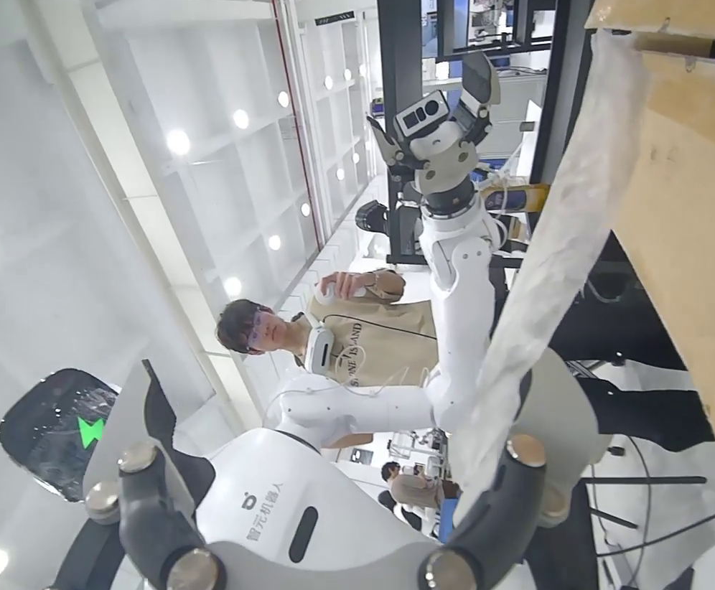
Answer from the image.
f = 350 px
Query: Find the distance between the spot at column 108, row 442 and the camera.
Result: 3.1in
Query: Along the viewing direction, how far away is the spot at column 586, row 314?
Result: 34.7in
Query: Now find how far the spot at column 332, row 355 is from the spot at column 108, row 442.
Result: 37.2in
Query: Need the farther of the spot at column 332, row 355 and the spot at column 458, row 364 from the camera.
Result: The spot at column 332, row 355
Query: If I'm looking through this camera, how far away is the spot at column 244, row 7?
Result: 154.8in
